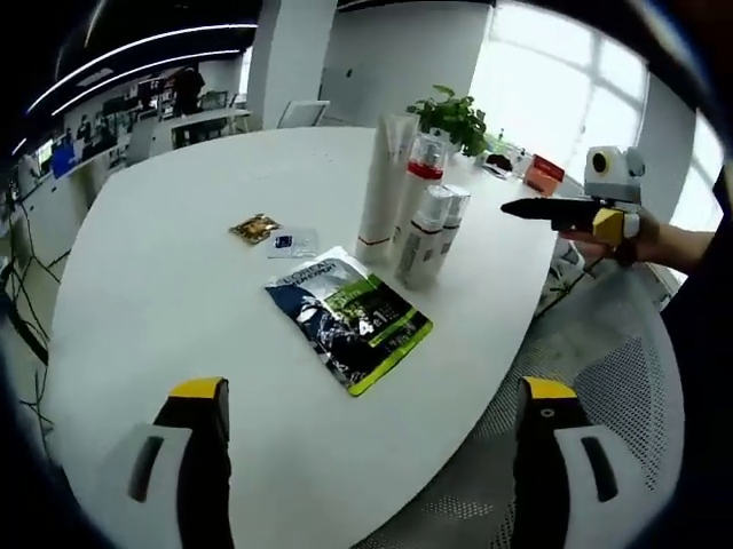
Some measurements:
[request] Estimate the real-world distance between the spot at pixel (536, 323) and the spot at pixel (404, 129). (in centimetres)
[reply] approximately 31.9 cm
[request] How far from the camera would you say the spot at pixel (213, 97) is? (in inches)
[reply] approximately 93.8 in
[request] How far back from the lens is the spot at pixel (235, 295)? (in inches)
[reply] approximately 9.3 in
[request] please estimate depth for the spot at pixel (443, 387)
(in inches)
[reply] approximately 8.0 in
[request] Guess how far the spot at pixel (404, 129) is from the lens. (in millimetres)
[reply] approximately 216 mm
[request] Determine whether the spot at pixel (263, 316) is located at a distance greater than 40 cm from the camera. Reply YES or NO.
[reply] NO
